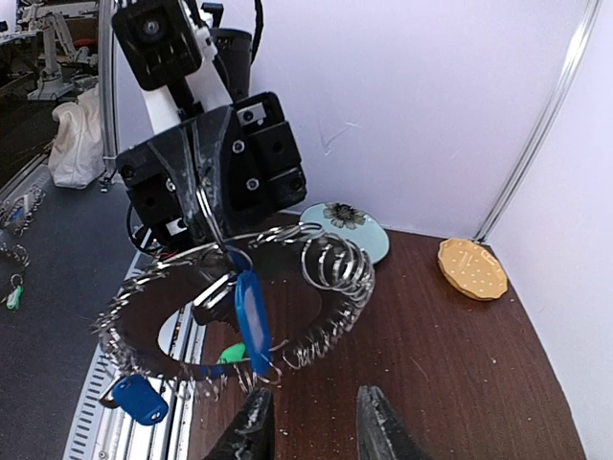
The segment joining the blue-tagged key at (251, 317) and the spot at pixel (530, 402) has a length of 632 millimetres.
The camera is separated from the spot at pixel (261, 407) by 79 millimetres.
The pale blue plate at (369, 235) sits 711 millimetres from the camera.
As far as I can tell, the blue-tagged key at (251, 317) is 101 millimetres from the camera.
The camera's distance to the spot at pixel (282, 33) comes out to 550 millimetres.
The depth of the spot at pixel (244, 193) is 164 millimetres.
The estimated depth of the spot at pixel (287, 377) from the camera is 433 millimetres.
